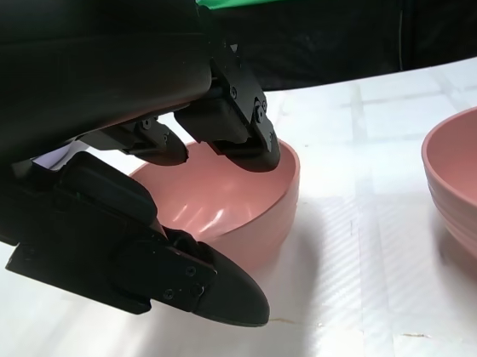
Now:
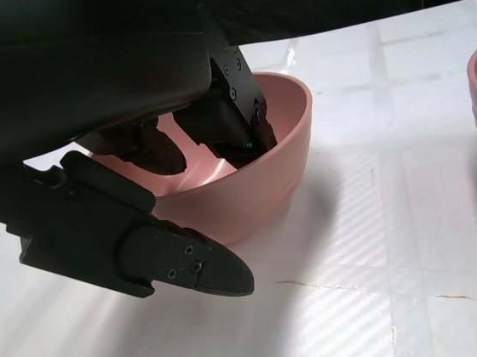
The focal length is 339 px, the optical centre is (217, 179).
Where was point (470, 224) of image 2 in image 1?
[430, 273]
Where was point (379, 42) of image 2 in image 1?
[360, 101]
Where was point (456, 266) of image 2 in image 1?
[418, 309]
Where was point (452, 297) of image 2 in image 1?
[413, 335]
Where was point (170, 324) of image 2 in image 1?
[175, 356]
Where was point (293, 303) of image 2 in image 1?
[283, 338]
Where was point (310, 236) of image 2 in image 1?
[297, 280]
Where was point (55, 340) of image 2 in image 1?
out of view
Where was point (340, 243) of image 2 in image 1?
[323, 287]
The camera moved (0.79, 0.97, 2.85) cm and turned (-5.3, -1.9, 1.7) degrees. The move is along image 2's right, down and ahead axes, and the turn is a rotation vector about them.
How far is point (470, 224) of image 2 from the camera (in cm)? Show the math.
Same point in image 1: (430, 273)
Lens distortion: small
Without the rotation = (430, 273) rotated by (5.3, 1.9, -1.7) degrees = (444, 235)
Shift in x = 444 − 470 = -26 px
Pixels from centre = 444 − 217 = 227 px
Depth = (focal length × move right − pixels from centre × move ahead) / shift = (339 × 0.79 − 227 × 2.85) / (-26) = (267.81 − 646.95) / (-26) = -379.14 / (-26) = 14.6 cm
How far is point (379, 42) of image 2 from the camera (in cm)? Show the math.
Same point in image 1: (360, 101)
Lens distortion: small
Without the rotation = (360, 101) rotated by (5.3, 1.9, -1.7) degrees = (375, 61)
Shift in y = 61 − 42 = 19 px
Pixels from centre = 61 − 179 = -118 px
Depth = (focal length × move down − pixels from centre × move ahead) / shift = (339 × 0.97 − (-118) × 2.85) / 19 = (328.83 − (-336.3)) / 19 = 665.13 / 19 = 35.0 cm
